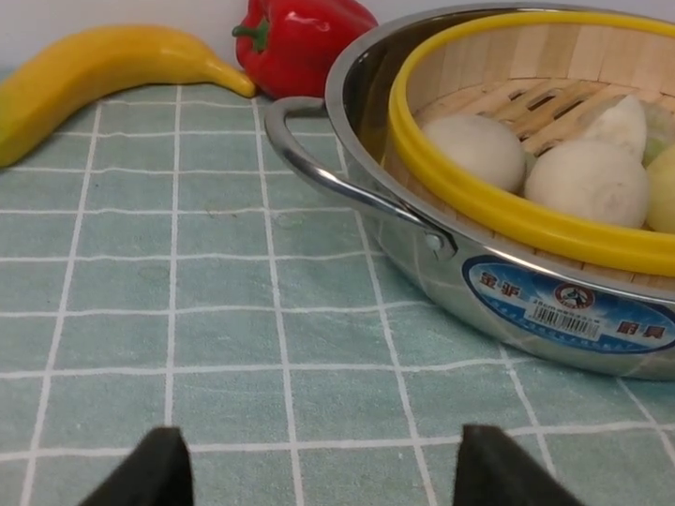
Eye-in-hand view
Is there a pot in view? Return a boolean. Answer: True
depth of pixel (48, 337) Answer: 327 mm.
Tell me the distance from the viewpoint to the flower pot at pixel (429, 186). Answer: Not in frame.
